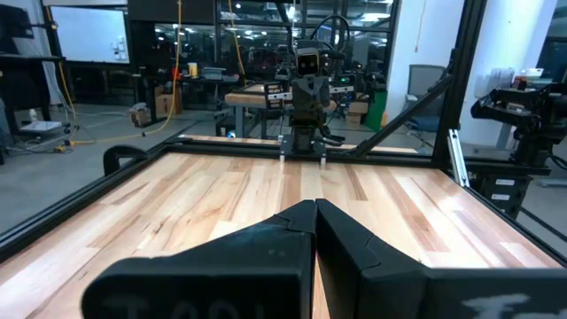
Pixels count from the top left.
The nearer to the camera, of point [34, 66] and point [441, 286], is point [441, 286].
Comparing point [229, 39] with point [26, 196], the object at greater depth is point [229, 39].
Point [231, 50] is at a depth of 3.73 m.
